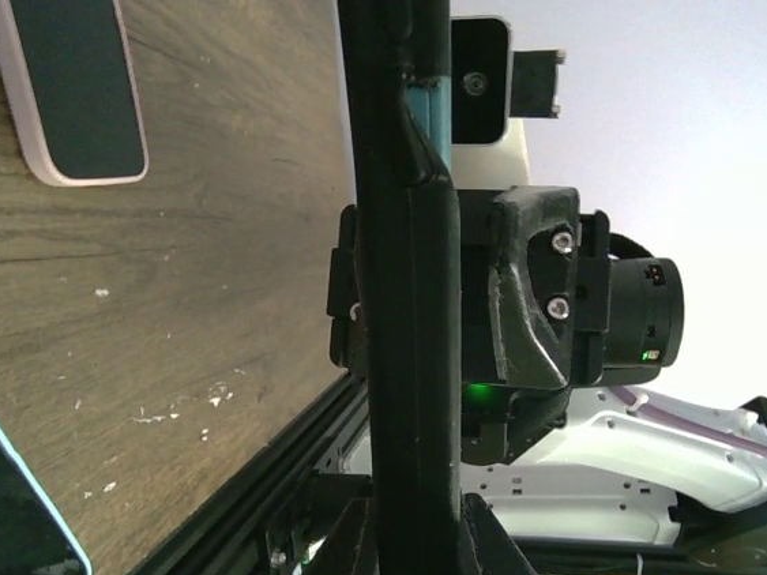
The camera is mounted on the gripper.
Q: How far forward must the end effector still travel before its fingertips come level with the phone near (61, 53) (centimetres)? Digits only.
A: 20.8
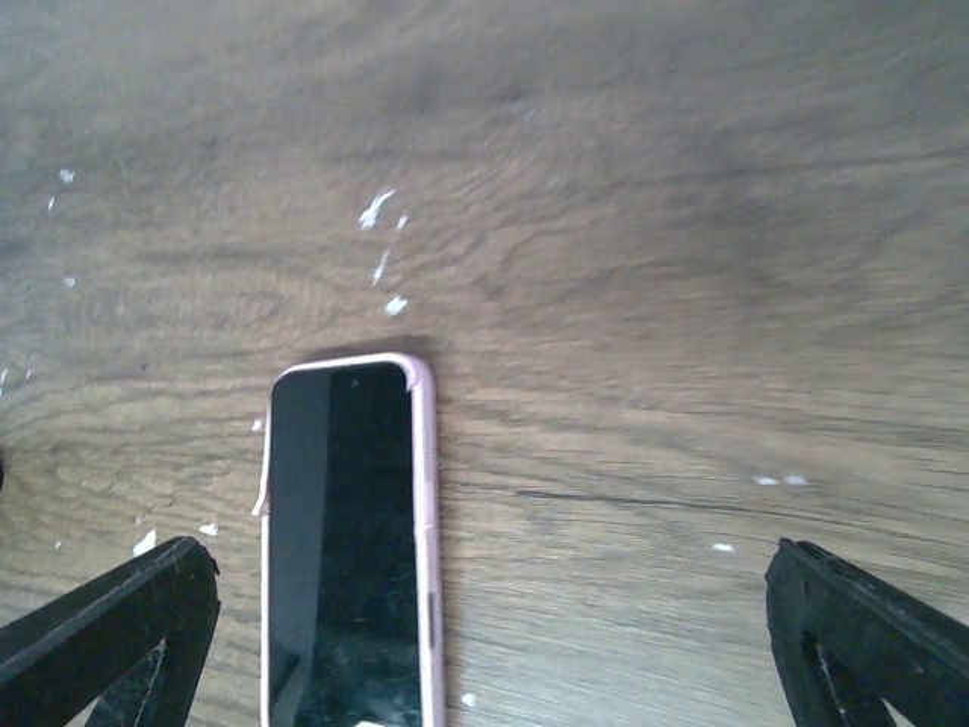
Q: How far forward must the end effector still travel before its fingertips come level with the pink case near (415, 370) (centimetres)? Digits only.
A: 12.9
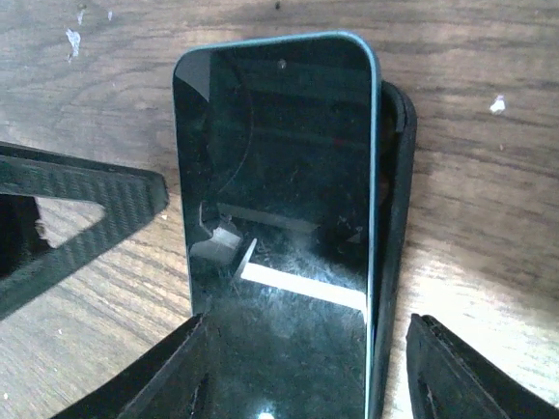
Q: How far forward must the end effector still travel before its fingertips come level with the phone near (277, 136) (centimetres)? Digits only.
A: 4.0
